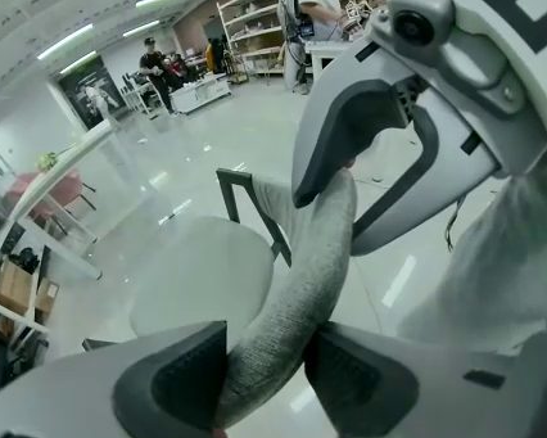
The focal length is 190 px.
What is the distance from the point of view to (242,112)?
2.524 m

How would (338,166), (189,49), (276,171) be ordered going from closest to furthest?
(338,166)
(276,171)
(189,49)

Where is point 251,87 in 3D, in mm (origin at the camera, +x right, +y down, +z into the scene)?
(-419, -2609, 3415)

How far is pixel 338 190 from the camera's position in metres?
0.127

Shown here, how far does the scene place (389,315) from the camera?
2.446 feet

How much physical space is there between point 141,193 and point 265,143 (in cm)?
133.9

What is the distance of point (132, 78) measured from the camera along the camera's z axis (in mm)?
3649

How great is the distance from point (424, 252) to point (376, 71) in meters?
1.123

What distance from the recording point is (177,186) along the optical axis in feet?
5.373

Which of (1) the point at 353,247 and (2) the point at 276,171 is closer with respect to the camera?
(1) the point at 353,247

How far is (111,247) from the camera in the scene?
130.2cm

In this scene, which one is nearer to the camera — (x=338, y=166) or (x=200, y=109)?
(x=338, y=166)

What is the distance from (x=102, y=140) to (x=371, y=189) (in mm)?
1637

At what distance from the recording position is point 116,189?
75.16 inches

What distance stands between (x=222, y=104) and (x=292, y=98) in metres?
1.254

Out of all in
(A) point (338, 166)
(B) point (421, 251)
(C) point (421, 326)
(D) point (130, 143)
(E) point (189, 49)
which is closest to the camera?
(A) point (338, 166)

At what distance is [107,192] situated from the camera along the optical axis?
193.5cm

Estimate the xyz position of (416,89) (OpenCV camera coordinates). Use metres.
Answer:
(0.090, -0.081, 0.093)

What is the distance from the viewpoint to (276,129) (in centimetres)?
197.1

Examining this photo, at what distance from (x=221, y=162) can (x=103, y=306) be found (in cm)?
151.7

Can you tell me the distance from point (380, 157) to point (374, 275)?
3.162 ft

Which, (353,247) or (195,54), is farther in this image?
(195,54)

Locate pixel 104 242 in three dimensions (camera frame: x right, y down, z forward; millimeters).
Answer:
(-1491, 200, 1359)
